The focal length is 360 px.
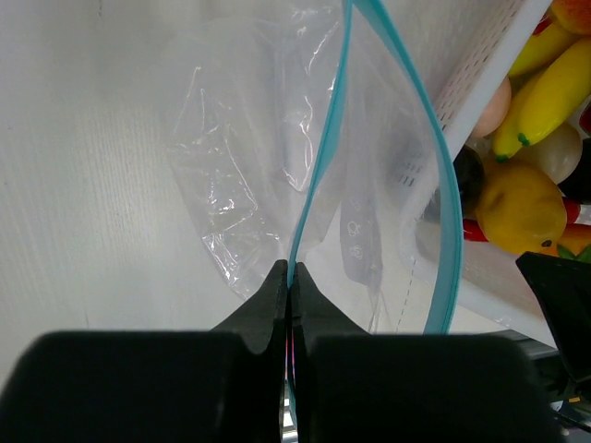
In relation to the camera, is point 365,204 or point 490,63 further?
point 365,204

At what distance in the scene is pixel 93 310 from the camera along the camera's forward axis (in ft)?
0.983

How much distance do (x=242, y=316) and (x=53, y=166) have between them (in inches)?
9.52

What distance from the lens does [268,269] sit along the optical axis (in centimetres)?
32.1

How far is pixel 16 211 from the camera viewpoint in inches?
10.29

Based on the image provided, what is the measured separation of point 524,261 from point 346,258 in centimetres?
14.6

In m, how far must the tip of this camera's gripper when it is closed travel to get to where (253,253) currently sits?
0.168

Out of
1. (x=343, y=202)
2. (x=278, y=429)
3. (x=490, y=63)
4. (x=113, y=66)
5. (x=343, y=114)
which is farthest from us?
(x=343, y=202)

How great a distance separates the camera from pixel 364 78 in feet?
0.919

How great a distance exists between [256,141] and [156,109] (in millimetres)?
76

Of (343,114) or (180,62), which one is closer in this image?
(180,62)

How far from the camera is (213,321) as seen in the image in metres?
0.329

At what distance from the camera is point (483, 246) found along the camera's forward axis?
343 mm

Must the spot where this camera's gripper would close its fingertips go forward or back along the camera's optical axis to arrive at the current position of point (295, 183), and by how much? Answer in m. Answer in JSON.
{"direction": "forward", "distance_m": 0.151}

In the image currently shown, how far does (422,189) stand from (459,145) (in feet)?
0.107

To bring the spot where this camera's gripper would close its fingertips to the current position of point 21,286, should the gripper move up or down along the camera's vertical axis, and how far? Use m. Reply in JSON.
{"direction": "down", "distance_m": 0.029}

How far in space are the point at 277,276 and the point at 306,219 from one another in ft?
0.612

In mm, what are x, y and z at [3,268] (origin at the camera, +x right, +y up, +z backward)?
(-225, -33, -272)

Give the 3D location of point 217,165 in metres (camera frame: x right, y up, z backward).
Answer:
(-0.062, 0.046, -0.282)

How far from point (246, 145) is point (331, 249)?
0.120 m

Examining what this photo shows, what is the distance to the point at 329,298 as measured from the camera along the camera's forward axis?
34.9cm

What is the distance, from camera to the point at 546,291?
218 mm

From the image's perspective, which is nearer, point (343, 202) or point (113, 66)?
point (113, 66)

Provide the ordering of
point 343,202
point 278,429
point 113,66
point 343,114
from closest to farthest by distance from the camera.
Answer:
point 278,429
point 113,66
point 343,114
point 343,202

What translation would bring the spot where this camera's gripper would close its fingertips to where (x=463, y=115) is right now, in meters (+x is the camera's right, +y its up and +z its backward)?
(0.096, 0.081, -0.054)

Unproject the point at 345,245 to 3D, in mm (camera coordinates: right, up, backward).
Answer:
(44, -18, -329)

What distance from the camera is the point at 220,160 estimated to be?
281 millimetres
